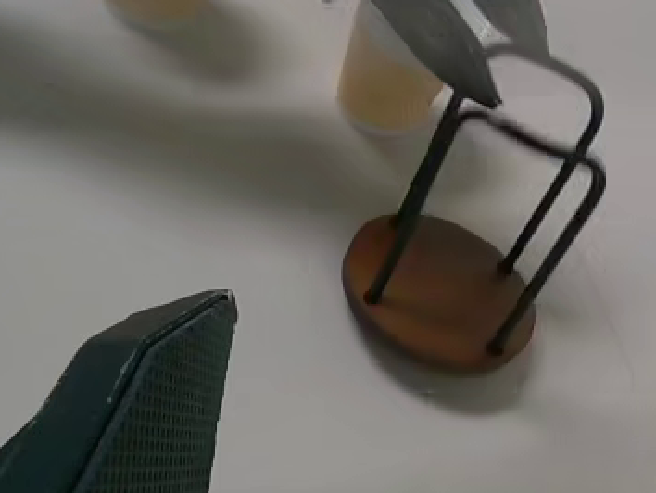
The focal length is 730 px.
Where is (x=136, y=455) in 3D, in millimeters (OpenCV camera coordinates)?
(-18, 20, 72)

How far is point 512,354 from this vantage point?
0.36m

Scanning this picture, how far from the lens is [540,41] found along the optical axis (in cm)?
30.2

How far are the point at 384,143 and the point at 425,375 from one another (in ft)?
0.48

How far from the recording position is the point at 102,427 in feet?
0.22

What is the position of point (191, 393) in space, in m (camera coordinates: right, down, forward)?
(-0.016, 0.017, 0.087)

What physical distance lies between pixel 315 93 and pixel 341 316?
0.15m

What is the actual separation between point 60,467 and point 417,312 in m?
0.30

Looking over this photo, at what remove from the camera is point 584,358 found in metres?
0.39

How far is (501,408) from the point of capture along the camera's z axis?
0.35 metres

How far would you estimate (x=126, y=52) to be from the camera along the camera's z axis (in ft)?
1.33

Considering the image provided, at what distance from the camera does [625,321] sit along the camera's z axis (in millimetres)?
409

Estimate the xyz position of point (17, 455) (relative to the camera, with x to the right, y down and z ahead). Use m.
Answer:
(-0.027, 0.018, 0.067)

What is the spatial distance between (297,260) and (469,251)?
3.78 inches

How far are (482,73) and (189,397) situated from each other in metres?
0.23

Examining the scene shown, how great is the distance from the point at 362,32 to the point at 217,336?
0.32 meters

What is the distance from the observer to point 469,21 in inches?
12.15

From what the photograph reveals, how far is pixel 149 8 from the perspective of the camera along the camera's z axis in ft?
1.36
